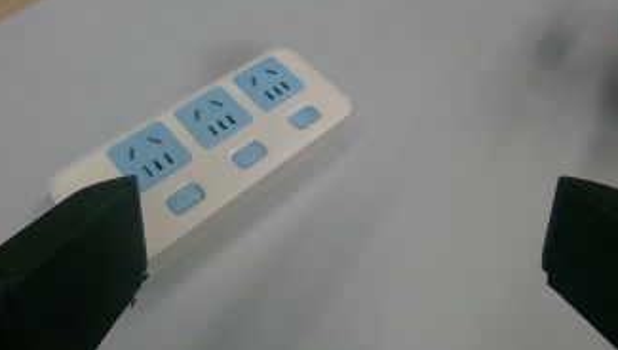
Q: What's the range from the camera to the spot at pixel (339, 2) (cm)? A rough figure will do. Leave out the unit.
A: 34
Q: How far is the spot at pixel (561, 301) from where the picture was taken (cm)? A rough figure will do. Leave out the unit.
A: 24
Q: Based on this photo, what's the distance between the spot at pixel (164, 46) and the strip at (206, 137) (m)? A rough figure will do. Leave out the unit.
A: 0.11
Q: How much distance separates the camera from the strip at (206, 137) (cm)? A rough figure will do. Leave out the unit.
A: 23
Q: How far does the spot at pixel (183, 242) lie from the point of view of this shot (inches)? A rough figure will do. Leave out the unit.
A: 8
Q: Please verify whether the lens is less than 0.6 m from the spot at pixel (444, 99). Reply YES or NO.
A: YES.
